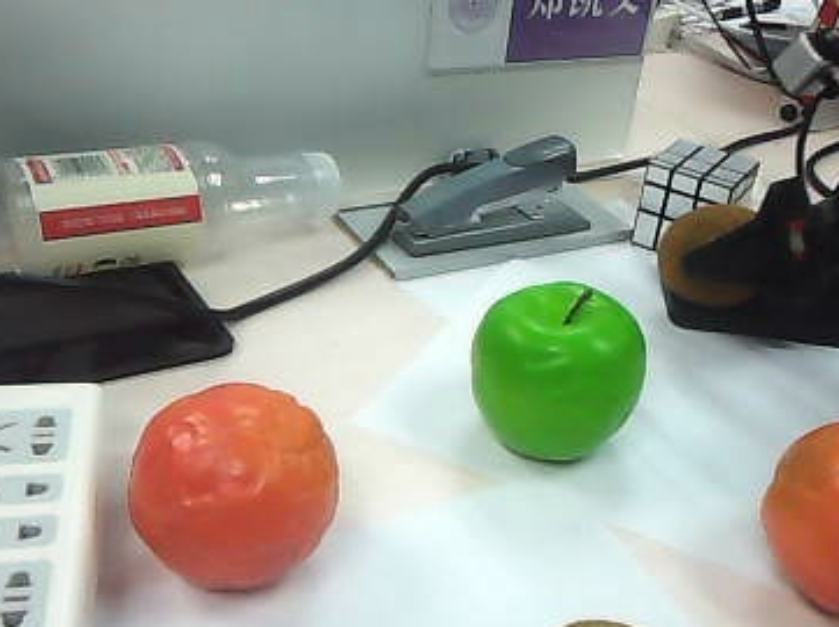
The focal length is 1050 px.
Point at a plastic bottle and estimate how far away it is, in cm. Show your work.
Pixel: (182, 203)
Endpoints: (150, 144), (161, 259)
Span in the image = √((161 − 150)² + (259 − 144)²) = 116 px
Physical span ≈ 6.2 cm
Distance from the camera = focal length × physical span / span in the image = 1050 × 6.2 / 116 = 56.1 cm
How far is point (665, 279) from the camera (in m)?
0.622
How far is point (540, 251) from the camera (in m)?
0.665
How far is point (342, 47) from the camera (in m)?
0.635
